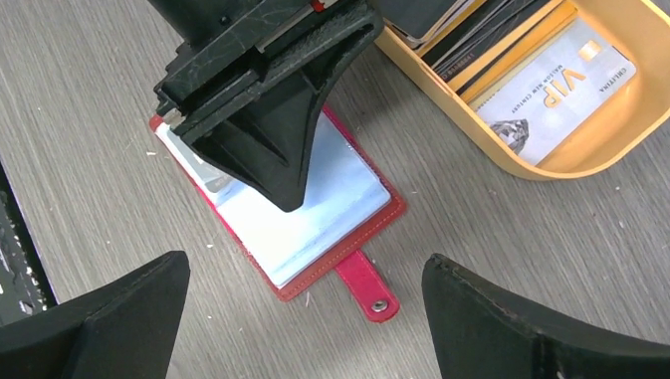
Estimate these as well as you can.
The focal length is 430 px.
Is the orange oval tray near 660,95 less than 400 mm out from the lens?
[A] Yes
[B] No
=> A
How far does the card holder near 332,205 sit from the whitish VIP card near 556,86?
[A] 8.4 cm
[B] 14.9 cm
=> B
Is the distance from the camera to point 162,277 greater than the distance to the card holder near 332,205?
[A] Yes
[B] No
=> B
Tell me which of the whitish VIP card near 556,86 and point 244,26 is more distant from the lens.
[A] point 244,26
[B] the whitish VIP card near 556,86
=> B
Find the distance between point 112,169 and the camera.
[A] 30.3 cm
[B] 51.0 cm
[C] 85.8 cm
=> A
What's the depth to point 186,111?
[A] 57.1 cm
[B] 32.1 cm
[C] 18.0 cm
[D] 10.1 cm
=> C
